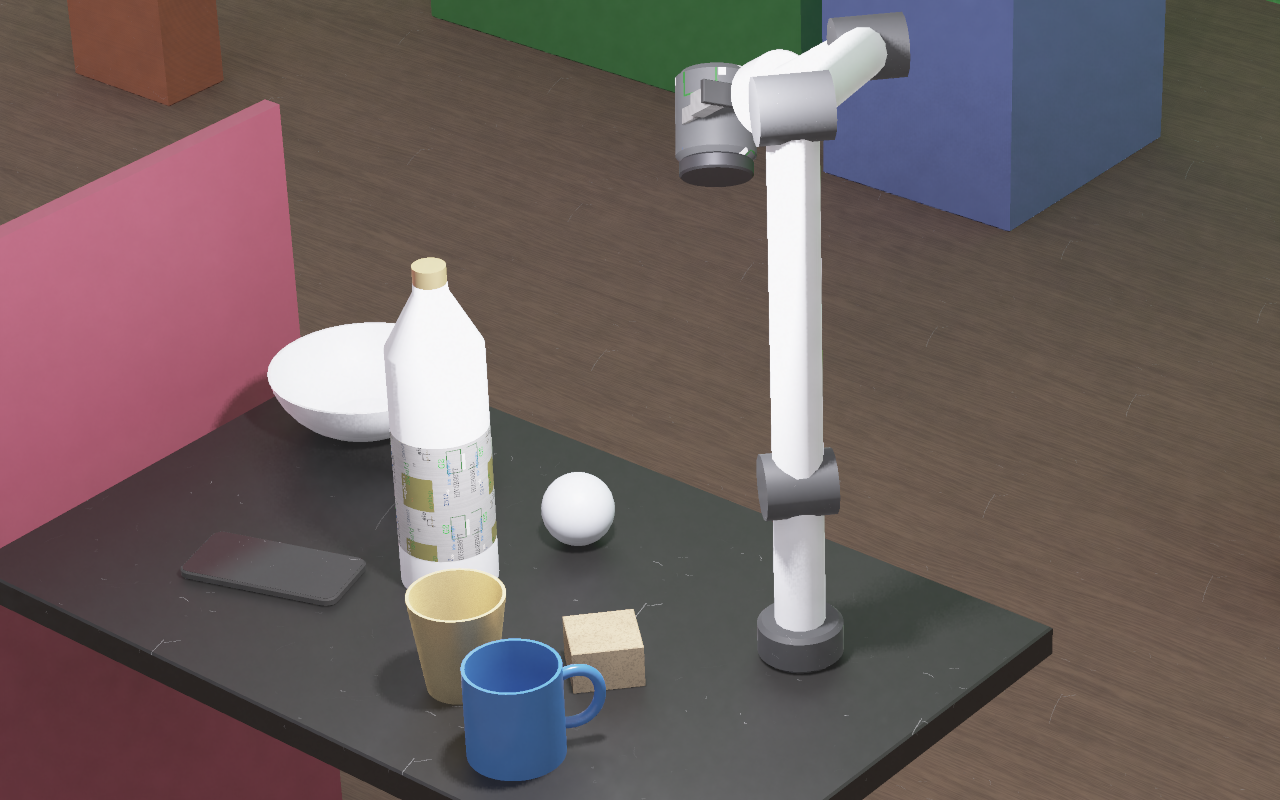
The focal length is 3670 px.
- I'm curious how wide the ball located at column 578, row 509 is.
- 0.07m
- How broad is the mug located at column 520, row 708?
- 0.12m
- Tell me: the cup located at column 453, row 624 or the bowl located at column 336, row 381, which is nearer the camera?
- the cup
